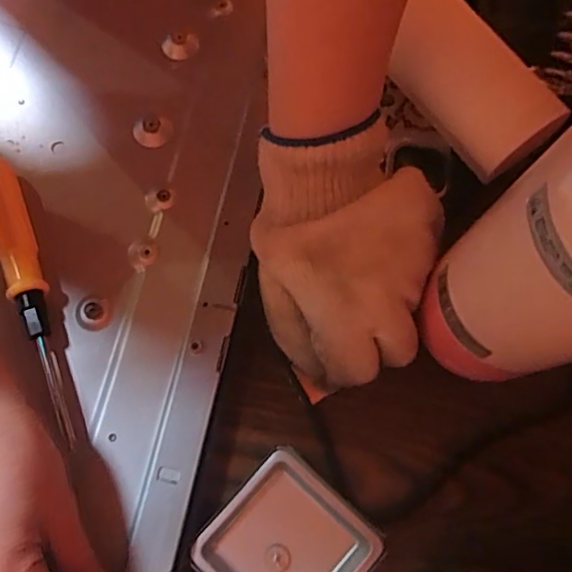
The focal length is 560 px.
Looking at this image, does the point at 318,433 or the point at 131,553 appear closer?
the point at 131,553

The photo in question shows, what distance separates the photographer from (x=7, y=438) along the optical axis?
214 mm

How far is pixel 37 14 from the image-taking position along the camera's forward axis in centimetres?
33.9

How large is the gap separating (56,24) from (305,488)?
1.009ft

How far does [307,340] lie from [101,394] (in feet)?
0.350

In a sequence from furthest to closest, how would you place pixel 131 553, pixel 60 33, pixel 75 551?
pixel 60 33, pixel 131 553, pixel 75 551

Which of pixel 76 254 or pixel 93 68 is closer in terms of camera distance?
pixel 76 254

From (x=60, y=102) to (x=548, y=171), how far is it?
267 millimetres

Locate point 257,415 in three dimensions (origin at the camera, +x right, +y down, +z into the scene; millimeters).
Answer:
(-15, 69, 295)

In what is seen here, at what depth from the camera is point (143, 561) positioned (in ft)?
0.809

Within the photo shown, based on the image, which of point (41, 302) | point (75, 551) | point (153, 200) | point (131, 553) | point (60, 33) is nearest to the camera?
point (75, 551)

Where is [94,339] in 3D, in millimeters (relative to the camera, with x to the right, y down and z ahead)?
(-99, 28, 282)

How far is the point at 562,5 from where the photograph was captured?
1.221 ft

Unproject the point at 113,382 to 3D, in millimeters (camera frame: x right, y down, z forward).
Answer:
(-87, 48, 275)

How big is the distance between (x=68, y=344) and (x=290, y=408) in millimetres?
120

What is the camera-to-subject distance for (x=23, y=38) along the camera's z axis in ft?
1.096

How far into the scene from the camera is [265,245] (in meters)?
0.279

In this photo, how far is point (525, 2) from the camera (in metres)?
0.374

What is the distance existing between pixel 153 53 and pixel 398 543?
12.09 inches

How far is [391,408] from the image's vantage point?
30.1 centimetres

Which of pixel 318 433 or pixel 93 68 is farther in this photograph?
pixel 93 68

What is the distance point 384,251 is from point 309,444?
107 mm

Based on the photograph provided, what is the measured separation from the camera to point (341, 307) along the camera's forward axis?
10.50 inches
